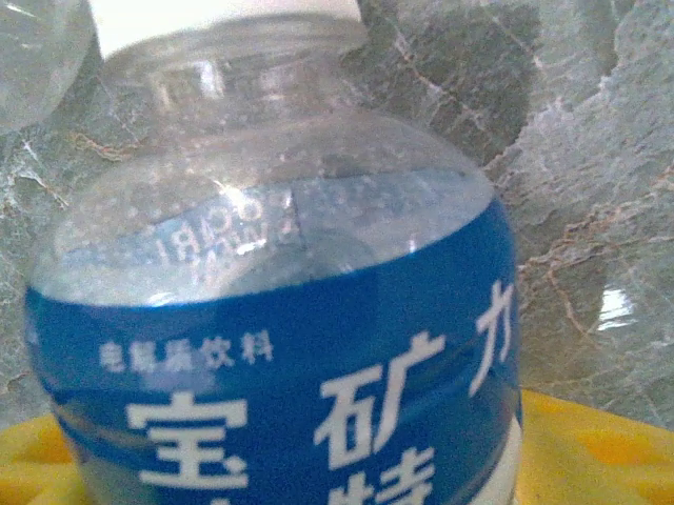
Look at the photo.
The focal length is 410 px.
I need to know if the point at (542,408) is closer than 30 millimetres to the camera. no
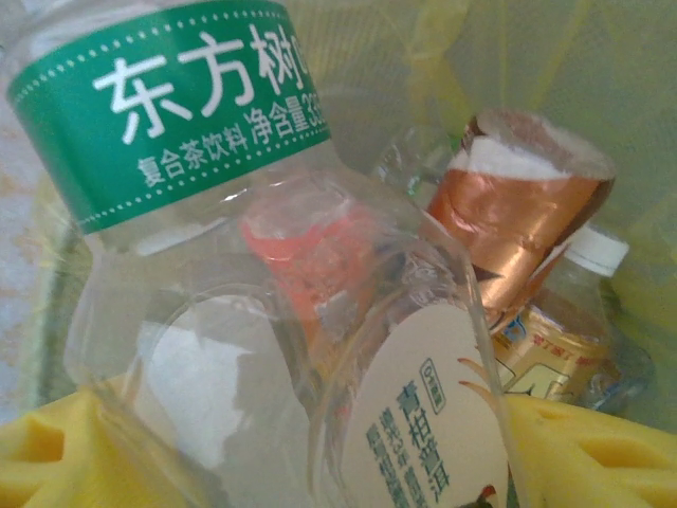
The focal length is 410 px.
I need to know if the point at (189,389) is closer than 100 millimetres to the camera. yes
